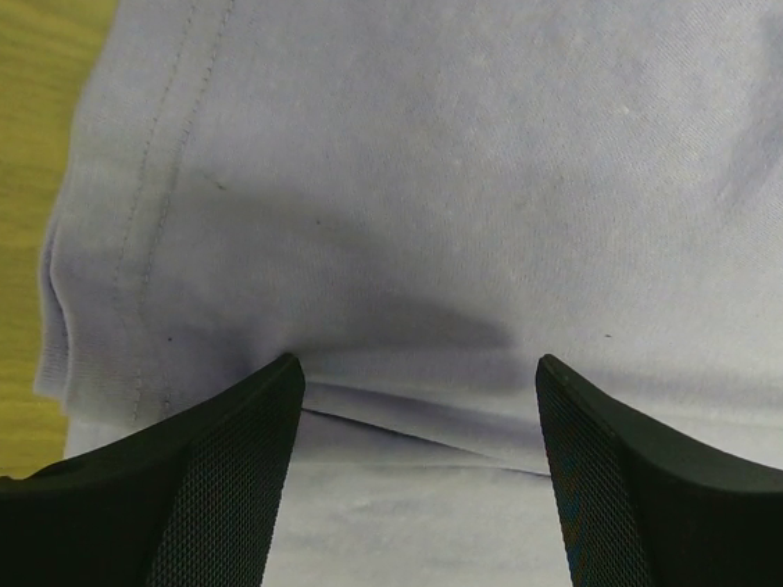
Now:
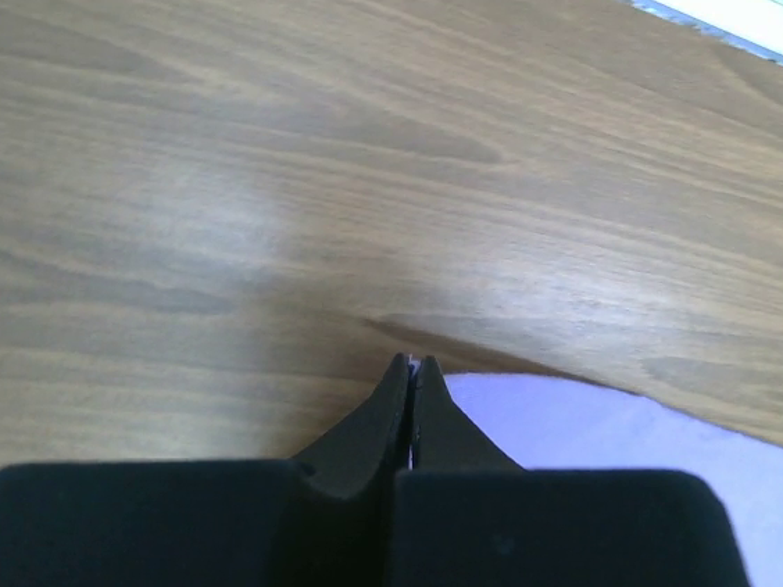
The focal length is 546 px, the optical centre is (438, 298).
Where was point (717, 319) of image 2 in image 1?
out of view
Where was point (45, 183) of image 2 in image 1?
out of view
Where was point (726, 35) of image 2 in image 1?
out of view
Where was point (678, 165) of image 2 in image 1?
out of view
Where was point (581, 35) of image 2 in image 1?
out of view
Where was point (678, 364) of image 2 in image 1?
out of view
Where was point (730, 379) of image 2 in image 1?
out of view
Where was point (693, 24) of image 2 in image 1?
out of view
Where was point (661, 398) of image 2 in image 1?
out of view
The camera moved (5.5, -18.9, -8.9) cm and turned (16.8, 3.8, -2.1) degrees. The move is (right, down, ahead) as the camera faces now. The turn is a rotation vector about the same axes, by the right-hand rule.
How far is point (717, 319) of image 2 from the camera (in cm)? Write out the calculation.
In image 1: out of view, so can't triangulate
Depth ≈ 24.3 cm
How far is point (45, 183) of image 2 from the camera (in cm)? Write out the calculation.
In image 1: out of view, so can't triangulate
Depth ≈ 17.7 cm
